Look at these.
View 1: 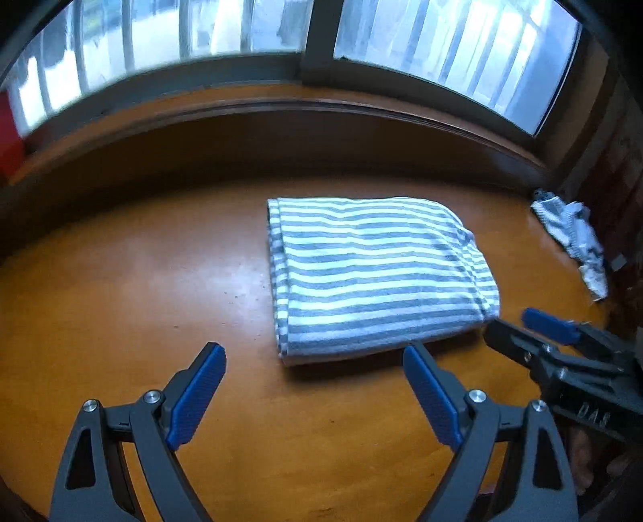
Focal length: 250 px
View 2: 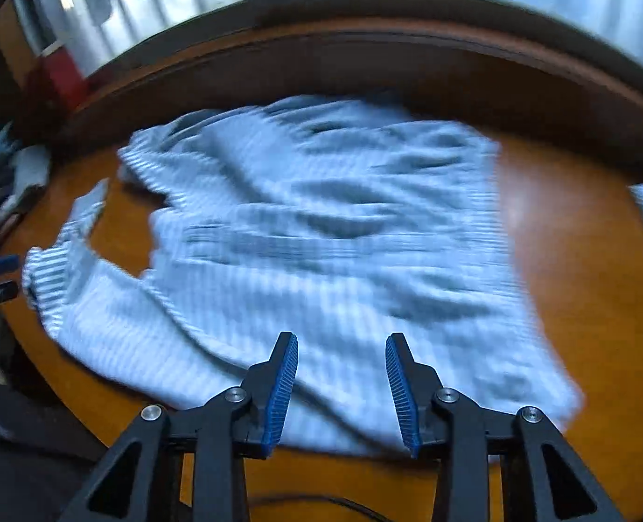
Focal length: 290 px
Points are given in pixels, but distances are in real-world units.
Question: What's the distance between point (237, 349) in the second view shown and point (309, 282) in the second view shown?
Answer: 6.3 cm

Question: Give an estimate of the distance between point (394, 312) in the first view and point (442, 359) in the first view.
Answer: 11.3 cm

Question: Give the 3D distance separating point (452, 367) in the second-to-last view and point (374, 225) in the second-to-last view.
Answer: 18.5 cm

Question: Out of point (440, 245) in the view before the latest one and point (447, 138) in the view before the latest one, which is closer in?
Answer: Point (440, 245) in the view before the latest one

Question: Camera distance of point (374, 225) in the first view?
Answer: 24.8 cm

